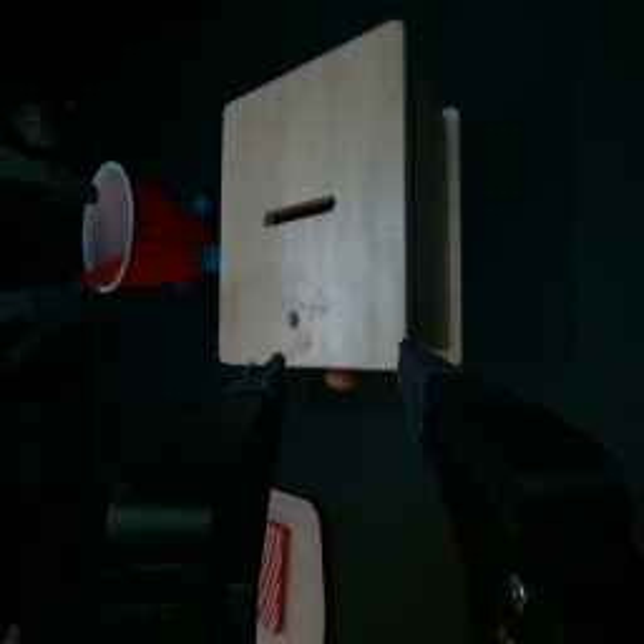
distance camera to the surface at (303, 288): 8.1 inches
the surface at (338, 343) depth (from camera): 7.7 inches
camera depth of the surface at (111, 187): 13.0 inches
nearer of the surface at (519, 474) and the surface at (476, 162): The surface at (519, 474)
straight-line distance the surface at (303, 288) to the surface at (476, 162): 5.3 inches
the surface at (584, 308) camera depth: 8.4 inches
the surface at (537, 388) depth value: 9.0 inches
